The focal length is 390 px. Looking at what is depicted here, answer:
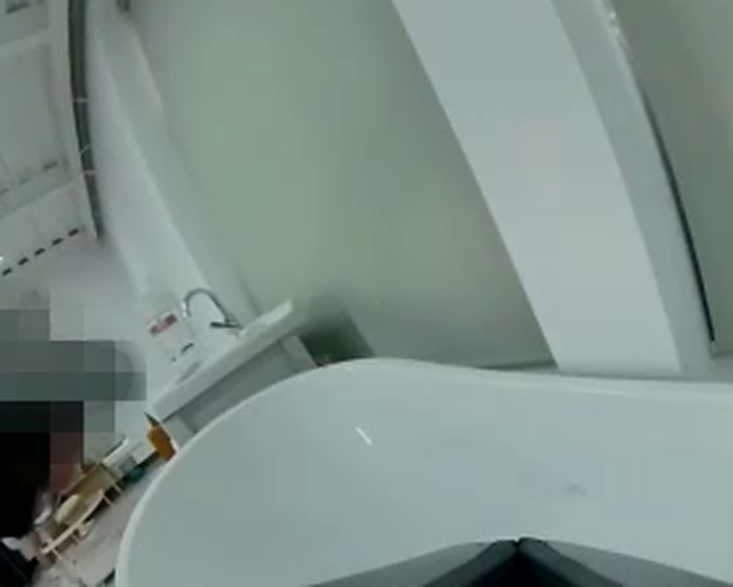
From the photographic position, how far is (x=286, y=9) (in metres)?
0.952

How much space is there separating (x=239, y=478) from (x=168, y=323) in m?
2.171

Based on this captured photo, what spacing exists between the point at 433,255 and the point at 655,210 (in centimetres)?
55.0

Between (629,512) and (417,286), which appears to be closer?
(629,512)

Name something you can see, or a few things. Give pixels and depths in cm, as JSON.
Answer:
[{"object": "tub", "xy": [676, 465], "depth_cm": 39.8}]

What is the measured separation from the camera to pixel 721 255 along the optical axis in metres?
0.439

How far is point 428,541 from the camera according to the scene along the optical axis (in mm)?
825

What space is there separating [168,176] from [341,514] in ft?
5.623

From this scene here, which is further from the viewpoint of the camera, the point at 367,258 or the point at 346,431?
the point at 367,258

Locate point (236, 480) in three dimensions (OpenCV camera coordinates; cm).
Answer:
(-32.9, 42.9, 92.4)

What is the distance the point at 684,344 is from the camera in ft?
1.394

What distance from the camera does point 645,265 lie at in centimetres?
40.2

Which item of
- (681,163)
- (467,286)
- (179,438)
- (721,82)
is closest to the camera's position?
(721,82)

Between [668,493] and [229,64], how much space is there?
1.611 metres

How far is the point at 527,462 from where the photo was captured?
25.16 inches

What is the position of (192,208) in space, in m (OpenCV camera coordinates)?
(-0.834, -0.401, 1.958)

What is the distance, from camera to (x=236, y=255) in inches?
75.35

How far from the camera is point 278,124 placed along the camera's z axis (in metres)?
1.185
